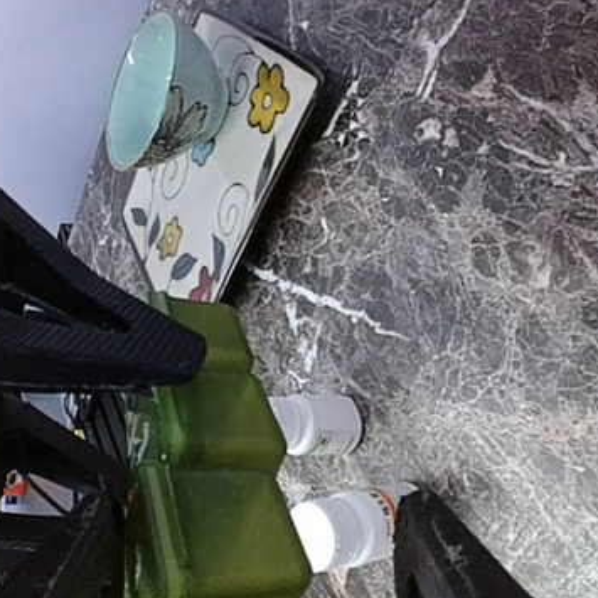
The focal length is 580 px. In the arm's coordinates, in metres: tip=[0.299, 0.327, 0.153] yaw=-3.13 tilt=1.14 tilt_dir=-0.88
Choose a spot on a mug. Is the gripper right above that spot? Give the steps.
Mug: at (169, 91)
Going straight down, the gripper lands at: (259, 520)
Gap right in the image ≈ -0.193 m
Gap up in the image ≈ 0.215 m
Image right, in the arm's axes = (cos(yaw), sin(yaw)) = (cos(-3.13), sin(-3.13)) = (-1.000, -0.012)
Image up, in the arm's axes = (-sin(yaw), cos(yaw)) = (0.012, -1.000)
Move = gap right × image right + gap up × image up = -0.193 × (-1.000, -0.012) + 0.215 × (0.012, -1.000) = (0.196, -0.213) m
Target = tip + move = (0.299, 0.327) + (0.196, -0.213) = (0.495, 0.114) m
Distance to move = √(0.196² + (-0.213)²) = 0.289 m
Lined up (within 0.02 m)? 0.289 ≥ 0.02, so no
